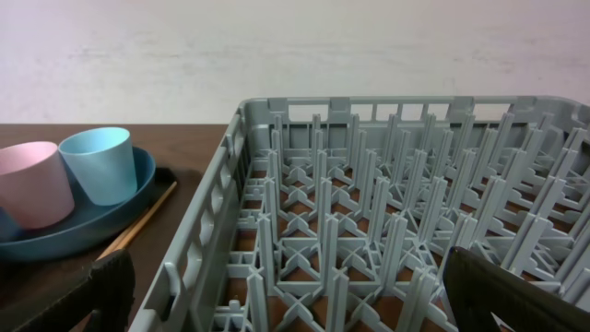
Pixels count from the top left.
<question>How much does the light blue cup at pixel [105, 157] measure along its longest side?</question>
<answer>10 centimeters</answer>
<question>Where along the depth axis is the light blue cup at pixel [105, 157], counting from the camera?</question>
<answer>34 centimeters</answer>
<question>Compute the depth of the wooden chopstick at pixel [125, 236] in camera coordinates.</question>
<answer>33 centimeters</answer>
